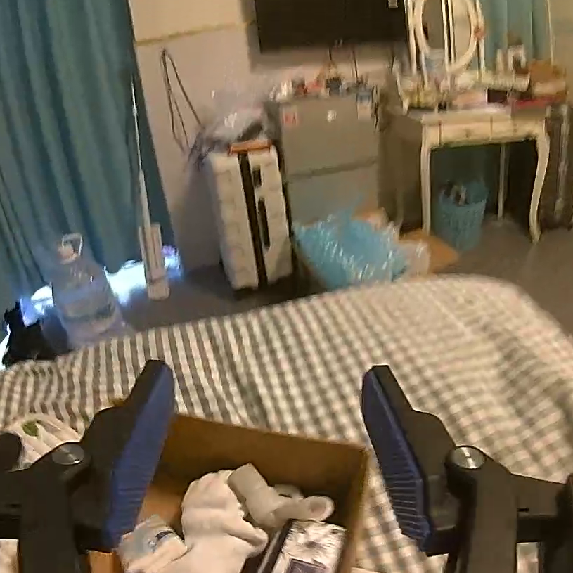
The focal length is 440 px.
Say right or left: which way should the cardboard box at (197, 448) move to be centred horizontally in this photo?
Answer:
Right.
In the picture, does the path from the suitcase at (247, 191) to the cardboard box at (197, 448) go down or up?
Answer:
Down.
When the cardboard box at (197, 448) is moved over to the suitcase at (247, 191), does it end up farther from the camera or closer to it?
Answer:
Farther.
